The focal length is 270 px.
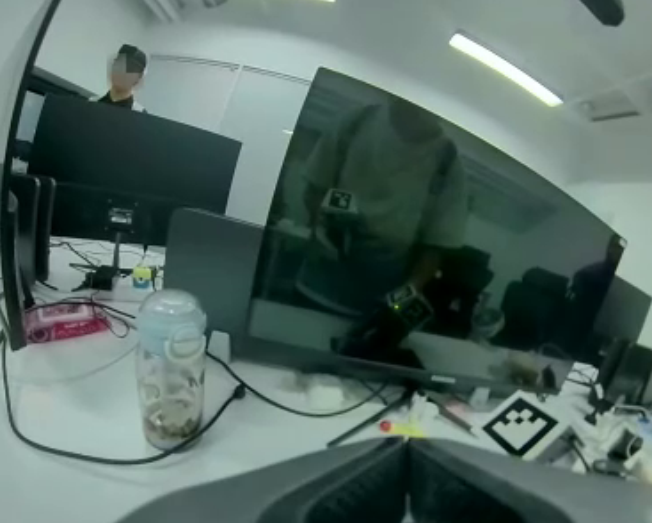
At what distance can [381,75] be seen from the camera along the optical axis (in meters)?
2.63

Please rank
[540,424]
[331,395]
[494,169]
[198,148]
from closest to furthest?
[540,424] → [494,169] → [331,395] → [198,148]

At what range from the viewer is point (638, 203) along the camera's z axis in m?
1.58

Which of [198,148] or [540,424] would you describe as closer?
[540,424]

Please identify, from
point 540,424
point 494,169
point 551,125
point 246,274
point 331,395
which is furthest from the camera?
point 551,125

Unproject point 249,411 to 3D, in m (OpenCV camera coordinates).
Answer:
(-0.125, 0.219, 0.371)

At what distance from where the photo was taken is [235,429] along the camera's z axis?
33.0 centimetres

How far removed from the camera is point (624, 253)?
1635mm

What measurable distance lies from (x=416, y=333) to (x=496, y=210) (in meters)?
0.21

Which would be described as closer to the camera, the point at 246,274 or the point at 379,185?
the point at 379,185

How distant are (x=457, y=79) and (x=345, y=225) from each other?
334.7 centimetres

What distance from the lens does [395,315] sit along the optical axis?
35.5 cm

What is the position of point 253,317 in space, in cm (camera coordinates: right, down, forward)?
(-9.9, 7.2, 35.9)

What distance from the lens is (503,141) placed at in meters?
2.65

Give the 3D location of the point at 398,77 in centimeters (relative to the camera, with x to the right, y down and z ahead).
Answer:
(67.5, -203.0, 262.3)

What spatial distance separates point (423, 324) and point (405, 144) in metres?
0.25

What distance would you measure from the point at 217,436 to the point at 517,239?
511 millimetres

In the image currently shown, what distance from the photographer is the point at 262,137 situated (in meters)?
2.78

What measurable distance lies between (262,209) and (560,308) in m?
2.81

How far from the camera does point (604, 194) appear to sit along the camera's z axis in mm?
2022

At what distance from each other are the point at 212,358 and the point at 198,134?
2.251 feet

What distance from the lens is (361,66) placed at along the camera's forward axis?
262.2 cm

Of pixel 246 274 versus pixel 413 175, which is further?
pixel 246 274
